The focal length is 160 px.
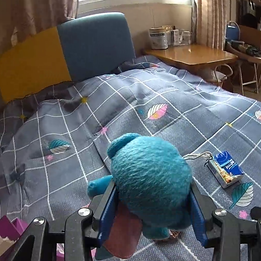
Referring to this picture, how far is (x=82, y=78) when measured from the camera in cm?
75.7

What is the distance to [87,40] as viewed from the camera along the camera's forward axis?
0.70 meters

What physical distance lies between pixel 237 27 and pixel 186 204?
2138 mm

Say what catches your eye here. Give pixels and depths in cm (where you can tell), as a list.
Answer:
- wooden table (191, 54): 92.4 cm
- purple box (0, 240)
- fuzzy blue plush toy (150, 180): 8.9 cm

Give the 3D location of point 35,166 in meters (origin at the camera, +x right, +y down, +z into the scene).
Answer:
(-0.277, 0.098, 0.392)

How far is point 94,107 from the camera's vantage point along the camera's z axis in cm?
53.3

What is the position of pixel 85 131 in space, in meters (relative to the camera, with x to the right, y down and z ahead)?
(-0.146, 0.001, 0.499)

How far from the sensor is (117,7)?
89.5 centimetres

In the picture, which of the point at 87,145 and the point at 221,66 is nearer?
the point at 87,145

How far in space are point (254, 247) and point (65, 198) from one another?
34.9 cm

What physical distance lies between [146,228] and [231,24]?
211.3cm

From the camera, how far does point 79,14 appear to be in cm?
81.7

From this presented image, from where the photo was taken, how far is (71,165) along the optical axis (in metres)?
0.40

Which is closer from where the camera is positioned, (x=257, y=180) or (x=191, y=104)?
(x=257, y=180)

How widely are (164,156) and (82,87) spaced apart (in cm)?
64.1

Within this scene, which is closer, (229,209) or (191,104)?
(229,209)

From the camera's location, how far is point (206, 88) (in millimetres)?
676

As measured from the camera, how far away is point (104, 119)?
1.590 feet
